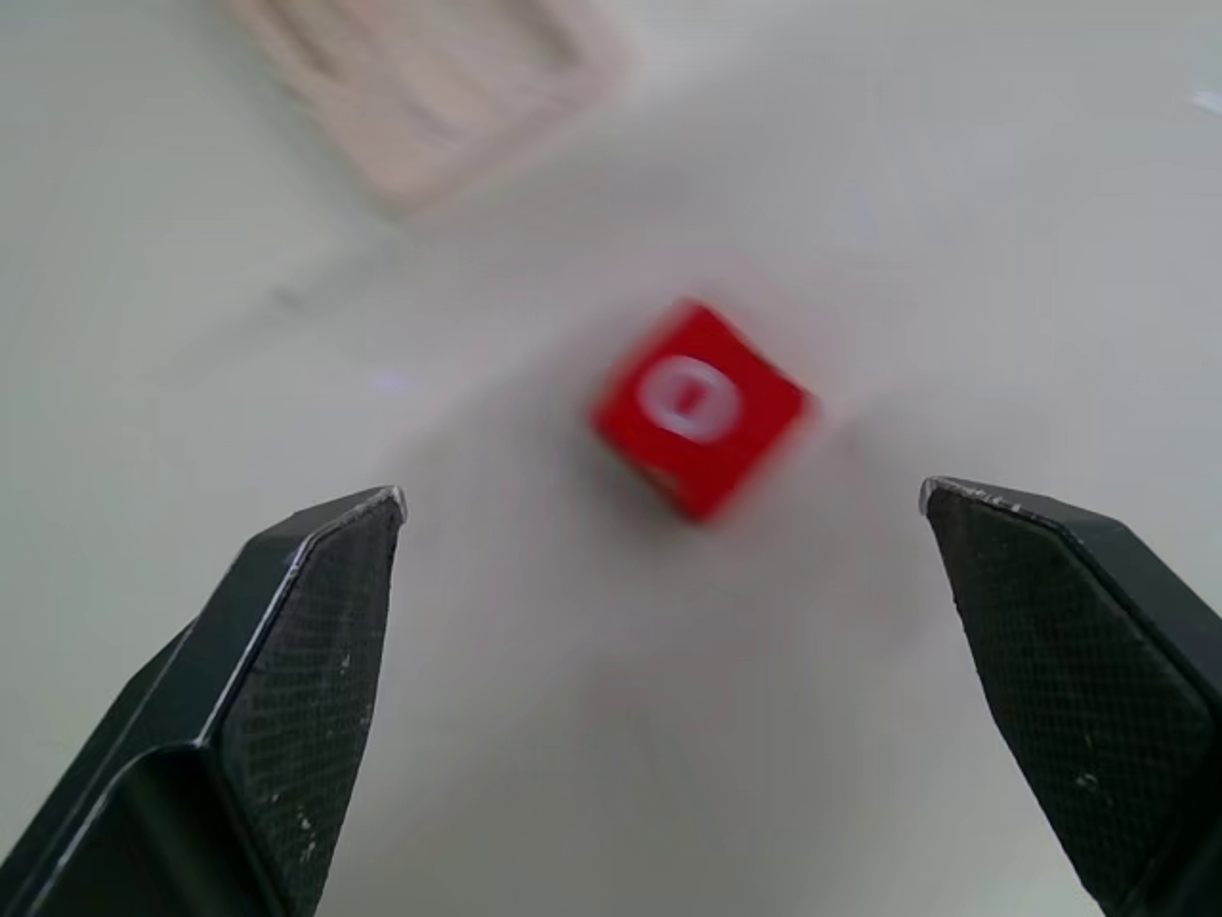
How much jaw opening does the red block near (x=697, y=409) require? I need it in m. 0.03 meters
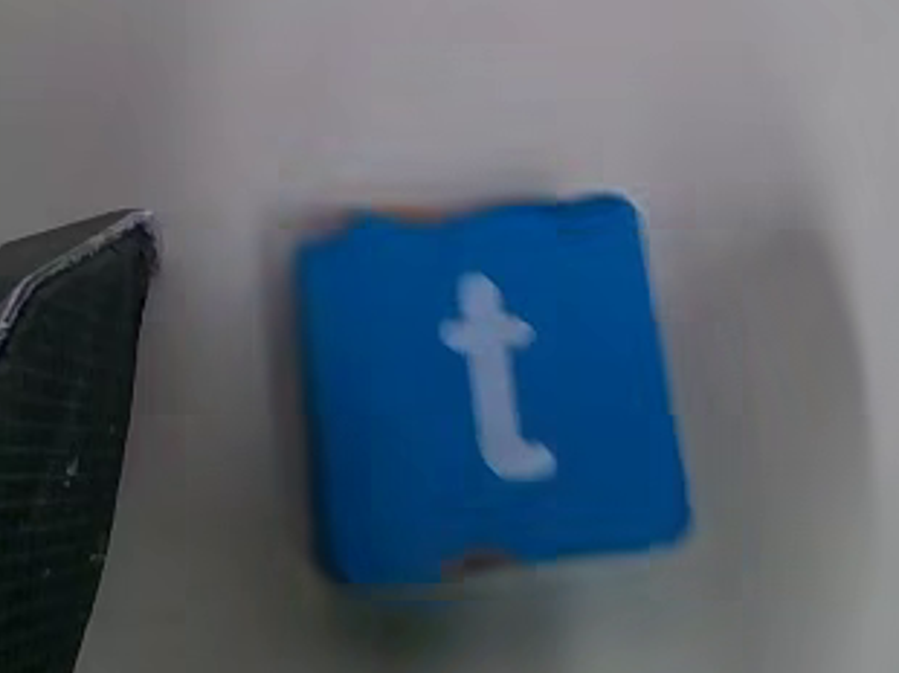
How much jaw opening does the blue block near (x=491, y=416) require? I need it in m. 0.03 meters
